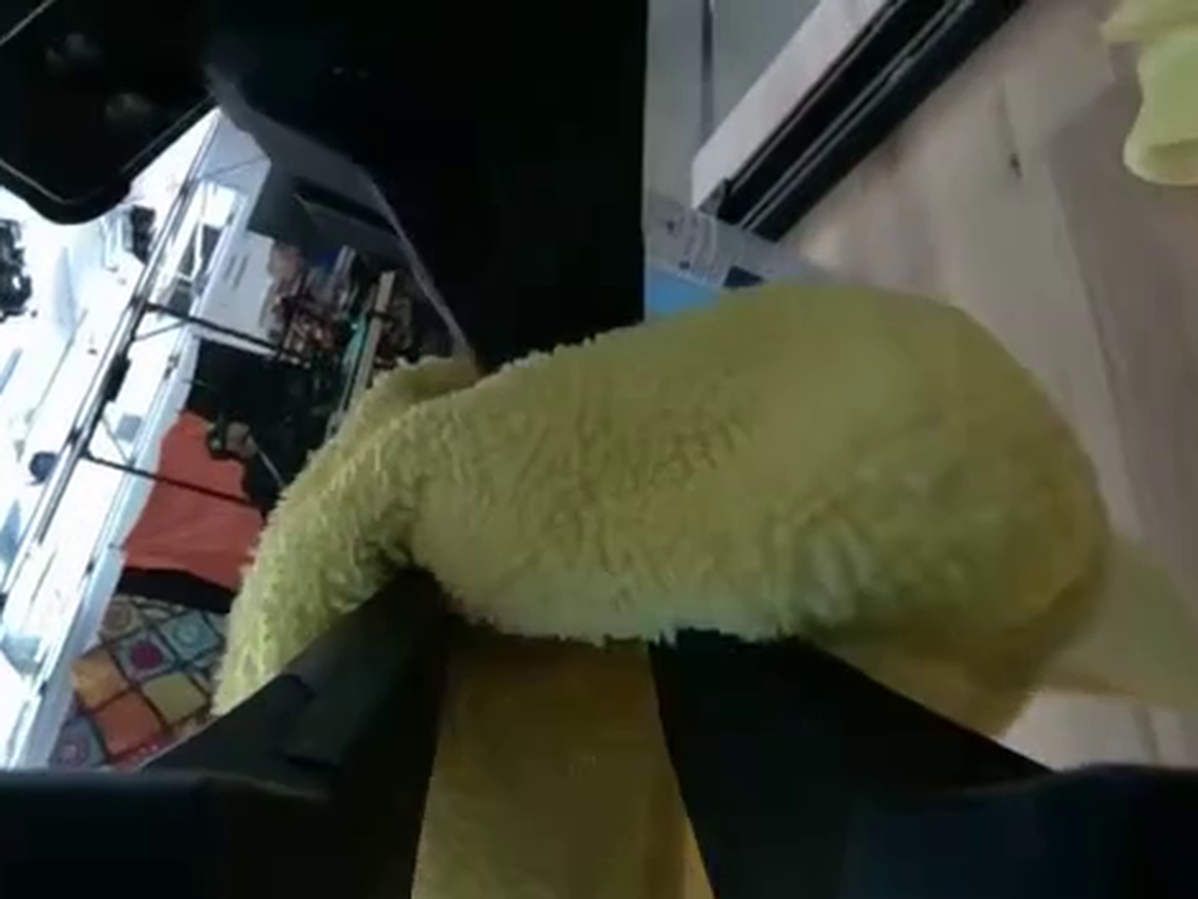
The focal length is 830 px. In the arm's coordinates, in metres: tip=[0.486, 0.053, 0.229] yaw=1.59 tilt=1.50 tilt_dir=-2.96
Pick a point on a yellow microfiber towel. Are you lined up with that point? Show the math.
Yellow microfiber towel: at (772, 468)
Where the gripper would land if it went straight down: (557, 612)
Error right in the picture ≈ 0.035 m
Error up in the picture ≈ -0.014 m (measured in the arm's xy plane; from this camera angle, the point appears above the landing spot)
Picture right, in the arm's axes = (cos(yaw), sin(yaw)) = (cos(1.59), sin(1.59)) = (-0.019, 1.000)
Picture up, in the arm's axes = (-sin(yaw), cos(yaw)) = (-1.000, -0.019)
Move = error right × picture right + error up × picture up = 0.035 × (-0.019, 1.000) + (-0.014) × (-1.000, -0.019) = (0.013, 0.035) m
Target = tip + move = (0.486, 0.053) + (0.013, 0.035) = (0.499, 0.088) m
Distance to move = √(0.013² + 0.035²) = 0.037 m
Lined up (within 0.02 m)? 0.037 ≥ 0.02, so no
